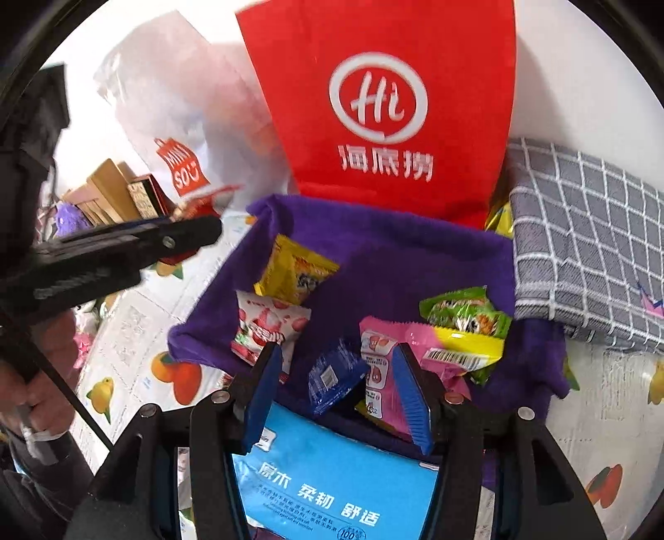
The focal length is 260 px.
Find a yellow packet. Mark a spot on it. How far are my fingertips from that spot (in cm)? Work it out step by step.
Where the fingertips would meet: pixel (339, 353), depth ≈ 12.9 cm
Yellow packet: pixel (299, 276), depth ≈ 22.4 cm
Forward = object depth - fingertip depth = 22.4 - 12.9 = 9.5 cm
Right of the fingertips ≈ -3.4 cm
Down from the fingertips ≈ -4.2 cm
Distance = √(forward² + right² + down²) = √(9.5² + (-3.4)² + (-4.2)²) = 10.9 cm
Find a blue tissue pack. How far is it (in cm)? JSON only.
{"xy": [332, 478], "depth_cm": 11.7}
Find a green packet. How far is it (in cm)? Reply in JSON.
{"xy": [465, 316], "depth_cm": 17.5}
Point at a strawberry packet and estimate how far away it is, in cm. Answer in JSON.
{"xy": [266, 324], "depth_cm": 21.6}
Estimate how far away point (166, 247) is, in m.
0.106
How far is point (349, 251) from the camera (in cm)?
27.9
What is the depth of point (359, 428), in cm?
15.5
